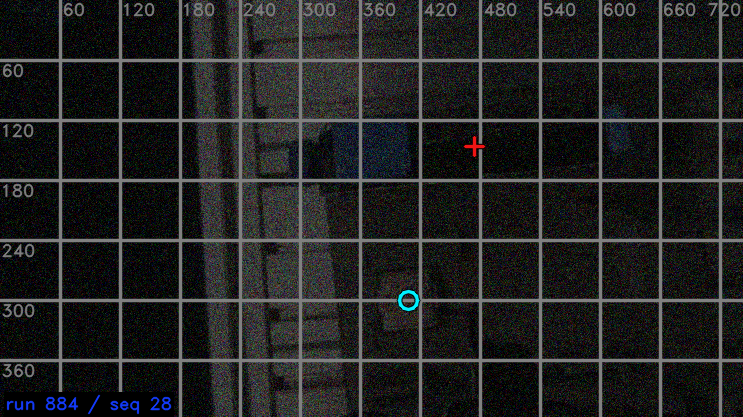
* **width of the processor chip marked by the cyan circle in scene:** 37 mm.
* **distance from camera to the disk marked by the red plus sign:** 220 mm.
